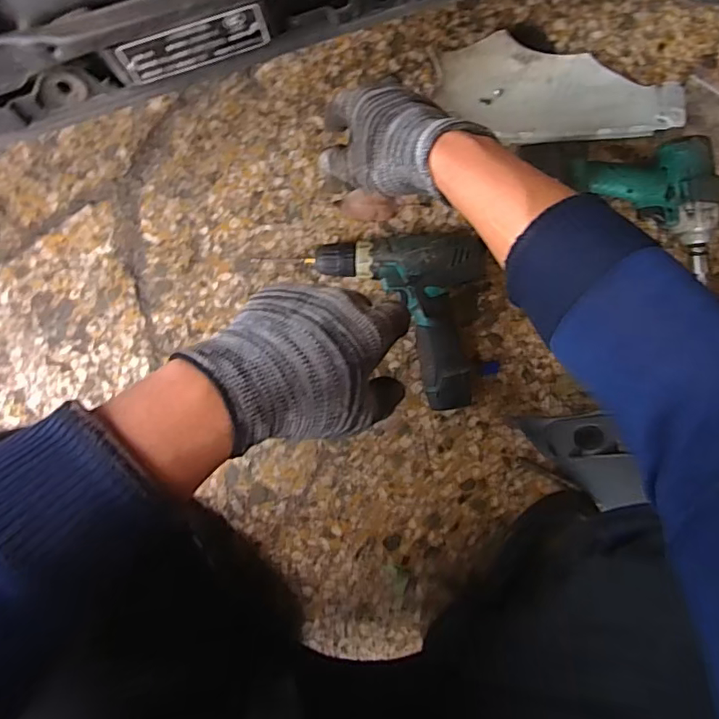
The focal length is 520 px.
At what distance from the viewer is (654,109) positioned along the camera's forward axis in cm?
54.0

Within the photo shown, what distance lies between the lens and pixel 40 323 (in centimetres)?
63.9

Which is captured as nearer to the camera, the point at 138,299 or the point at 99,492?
the point at 99,492

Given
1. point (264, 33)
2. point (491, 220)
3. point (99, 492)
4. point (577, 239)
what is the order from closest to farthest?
point (99, 492) < point (577, 239) < point (491, 220) < point (264, 33)

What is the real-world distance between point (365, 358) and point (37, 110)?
335 millimetres

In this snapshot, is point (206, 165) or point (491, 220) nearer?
point (491, 220)

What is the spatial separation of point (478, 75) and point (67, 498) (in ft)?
1.965

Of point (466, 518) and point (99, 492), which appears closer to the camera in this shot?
point (99, 492)

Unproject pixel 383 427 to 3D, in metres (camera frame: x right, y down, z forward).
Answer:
(0.031, 0.078, 0.645)

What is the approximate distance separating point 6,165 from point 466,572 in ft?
2.396

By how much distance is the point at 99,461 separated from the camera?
0.235 metres

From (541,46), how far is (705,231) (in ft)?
0.996

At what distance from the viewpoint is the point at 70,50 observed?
1.165 feet

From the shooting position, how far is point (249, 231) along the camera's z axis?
0.625 m

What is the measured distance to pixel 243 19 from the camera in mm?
368

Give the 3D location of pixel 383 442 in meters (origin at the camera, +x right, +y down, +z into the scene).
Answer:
(0.031, 0.096, 0.647)

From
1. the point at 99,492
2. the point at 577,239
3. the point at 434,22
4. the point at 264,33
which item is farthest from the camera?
the point at 434,22

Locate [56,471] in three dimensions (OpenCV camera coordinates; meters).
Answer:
(-0.125, 0.044, 0.236)

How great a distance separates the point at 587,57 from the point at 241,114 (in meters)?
0.424

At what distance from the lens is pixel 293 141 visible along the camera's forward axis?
614mm

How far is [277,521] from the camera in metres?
0.656

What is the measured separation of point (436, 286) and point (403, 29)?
1.063ft

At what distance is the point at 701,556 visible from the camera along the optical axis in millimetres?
226
